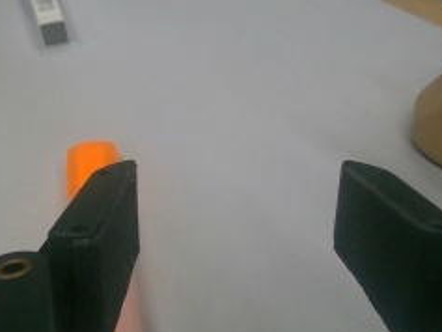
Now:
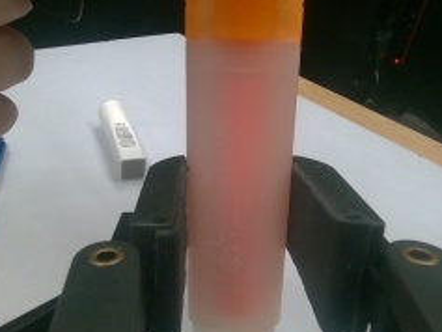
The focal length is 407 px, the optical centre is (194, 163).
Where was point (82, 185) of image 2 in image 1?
[6, 55]
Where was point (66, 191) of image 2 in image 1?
out of view
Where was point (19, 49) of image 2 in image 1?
out of view
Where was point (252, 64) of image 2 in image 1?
out of view
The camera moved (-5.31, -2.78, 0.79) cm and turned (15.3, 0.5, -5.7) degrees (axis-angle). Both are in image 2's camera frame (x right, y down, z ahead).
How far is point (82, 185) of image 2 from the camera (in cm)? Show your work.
Same point in image 1: (6, 55)
Lens distortion: small
Without the rotation = (6, 55) rotated by (-15.3, -0.5, 5.7) degrees = (15, 148)
Shift in x = 15 - 82 = -67 px
Pixels from centre = 15 - 194 = -179 px
Depth = (focal length × move right - pixels from centre × move ahead) / shift = (407 × (-5.31) - (-179) × 0.79) / (-67) = (-2161.17 - (-141.41)) / (-67) = -2019.76 / (-67) = 30.1 cm
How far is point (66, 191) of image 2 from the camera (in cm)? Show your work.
Same point in image 1: out of view, so can't triangulate
Depth ≈ 28.7 cm
